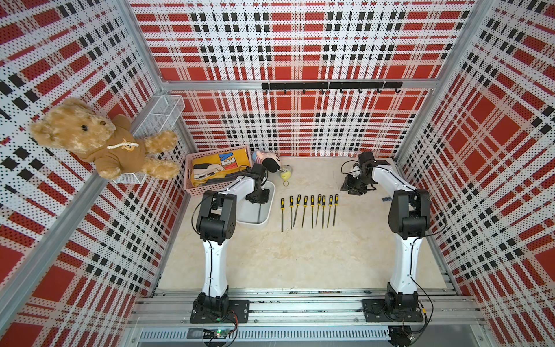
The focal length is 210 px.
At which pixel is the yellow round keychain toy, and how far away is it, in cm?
(286, 176), 110.7 cm
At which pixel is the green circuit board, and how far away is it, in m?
(206, 333), 0.732 m
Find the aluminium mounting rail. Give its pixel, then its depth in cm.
(277, 317), 74.3 cm
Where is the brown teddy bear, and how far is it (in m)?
(70, 125), 0.489 m
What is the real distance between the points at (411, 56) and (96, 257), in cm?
129.7
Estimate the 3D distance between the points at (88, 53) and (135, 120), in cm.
22.5
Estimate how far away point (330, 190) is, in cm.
110.2
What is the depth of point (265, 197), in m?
0.956
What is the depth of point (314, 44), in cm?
81.5
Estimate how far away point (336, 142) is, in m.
1.222
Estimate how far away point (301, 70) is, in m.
0.889
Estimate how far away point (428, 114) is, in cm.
100.9
